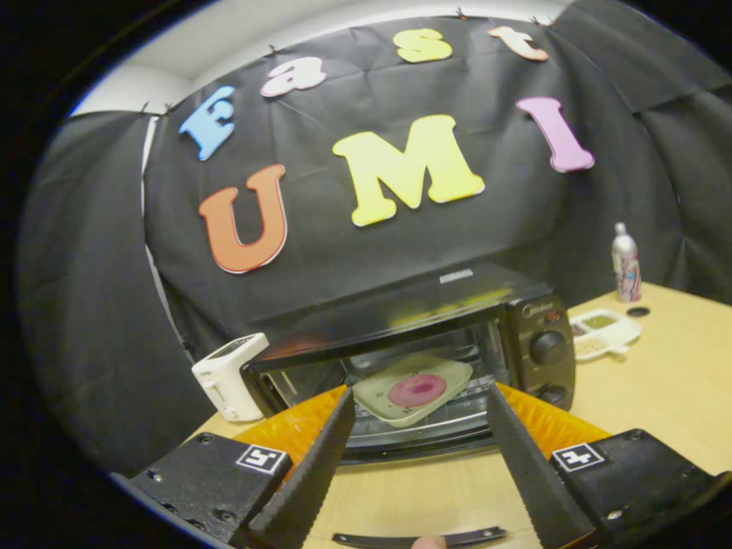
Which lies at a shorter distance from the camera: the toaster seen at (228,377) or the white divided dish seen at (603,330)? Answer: The white divided dish
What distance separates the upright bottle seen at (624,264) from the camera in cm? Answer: 38 cm
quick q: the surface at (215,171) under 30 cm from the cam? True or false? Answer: False
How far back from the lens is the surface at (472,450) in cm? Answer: 23 cm
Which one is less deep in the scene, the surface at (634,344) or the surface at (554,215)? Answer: The surface at (634,344)
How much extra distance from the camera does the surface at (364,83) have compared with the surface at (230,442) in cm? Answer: 57 cm
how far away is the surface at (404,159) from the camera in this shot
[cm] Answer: 64 cm
